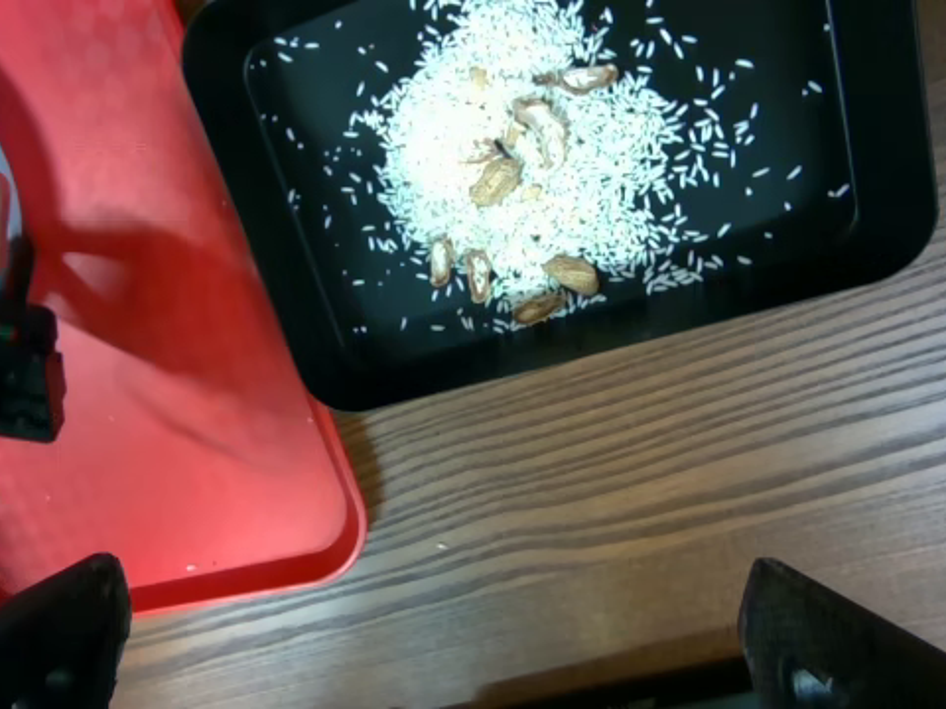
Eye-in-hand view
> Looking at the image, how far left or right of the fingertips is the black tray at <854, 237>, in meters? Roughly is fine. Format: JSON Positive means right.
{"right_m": 0.18}
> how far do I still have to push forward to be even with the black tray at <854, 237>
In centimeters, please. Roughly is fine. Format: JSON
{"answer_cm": 20}
